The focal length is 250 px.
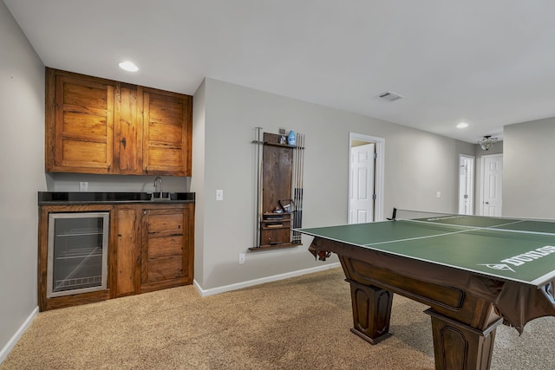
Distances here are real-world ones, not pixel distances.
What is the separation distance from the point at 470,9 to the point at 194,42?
2015 mm

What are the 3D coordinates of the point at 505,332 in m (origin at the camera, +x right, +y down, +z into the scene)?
(1.85, 1.20, 2.06)

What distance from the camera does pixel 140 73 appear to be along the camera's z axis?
2.64 metres

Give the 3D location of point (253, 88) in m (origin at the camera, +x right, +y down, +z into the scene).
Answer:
(-0.29, -1.16, 3.05)

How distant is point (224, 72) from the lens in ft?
8.69

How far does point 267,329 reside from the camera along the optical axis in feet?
6.80

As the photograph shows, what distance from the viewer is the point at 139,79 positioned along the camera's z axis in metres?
2.78

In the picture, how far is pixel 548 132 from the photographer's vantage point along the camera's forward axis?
4012 millimetres

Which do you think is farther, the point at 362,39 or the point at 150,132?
the point at 150,132

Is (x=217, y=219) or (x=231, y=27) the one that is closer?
(x=231, y=27)

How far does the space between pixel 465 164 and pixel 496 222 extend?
4.26 m

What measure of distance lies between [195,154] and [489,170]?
21.6 feet

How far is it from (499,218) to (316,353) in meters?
2.64

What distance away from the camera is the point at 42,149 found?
2.45m

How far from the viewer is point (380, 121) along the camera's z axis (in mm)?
4305

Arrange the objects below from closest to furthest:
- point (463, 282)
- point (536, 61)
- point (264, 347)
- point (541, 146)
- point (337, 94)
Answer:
point (463, 282)
point (264, 347)
point (536, 61)
point (337, 94)
point (541, 146)

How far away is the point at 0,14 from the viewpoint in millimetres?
1632

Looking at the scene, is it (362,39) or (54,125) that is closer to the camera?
(362,39)

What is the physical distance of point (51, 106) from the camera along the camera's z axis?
2525mm

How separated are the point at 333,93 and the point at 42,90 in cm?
307

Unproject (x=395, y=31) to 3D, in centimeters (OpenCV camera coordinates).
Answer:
(89, -116, 193)

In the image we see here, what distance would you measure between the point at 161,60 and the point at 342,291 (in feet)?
9.90

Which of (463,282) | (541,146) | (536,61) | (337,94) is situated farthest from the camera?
(541,146)
